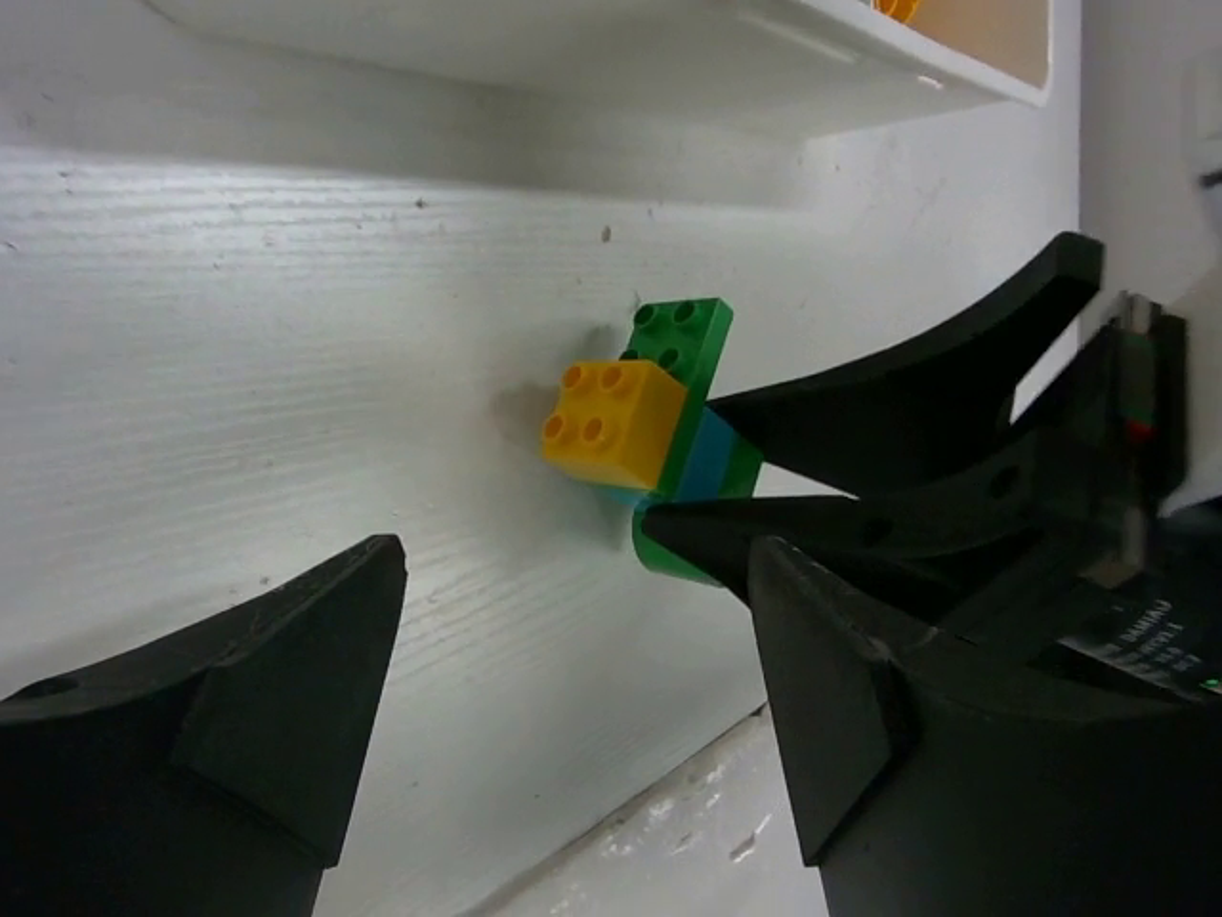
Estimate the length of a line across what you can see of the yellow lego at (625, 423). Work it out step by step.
Actual size ≈ 3.5 cm
Edge pixels: (557, 402), (670, 438)
Size in the image = √((670 − 557)² + (438 − 402)²) = 119 px
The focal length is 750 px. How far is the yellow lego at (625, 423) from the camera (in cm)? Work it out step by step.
Distance = focal length × actual size ÷ size in the image = 750 × 3.5 ÷ 119 = 22.1 cm
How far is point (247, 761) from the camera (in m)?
0.085
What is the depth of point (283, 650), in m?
0.094
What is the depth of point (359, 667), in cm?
12.3
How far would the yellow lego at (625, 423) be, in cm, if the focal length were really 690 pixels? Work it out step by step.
Distance = focal length × actual size ÷ size in the image = 690 × 3.5 ÷ 119 = 20.3 cm
